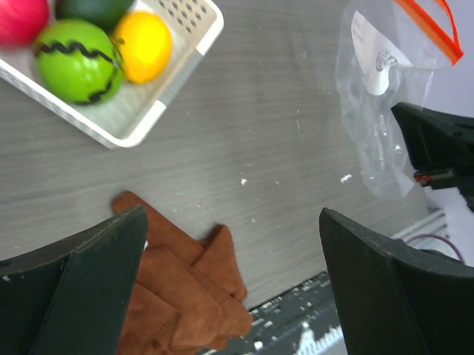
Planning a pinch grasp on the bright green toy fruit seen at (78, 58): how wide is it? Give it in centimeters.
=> 7.4
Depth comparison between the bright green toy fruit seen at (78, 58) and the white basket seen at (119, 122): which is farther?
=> white basket
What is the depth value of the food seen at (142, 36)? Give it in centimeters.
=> 32.0
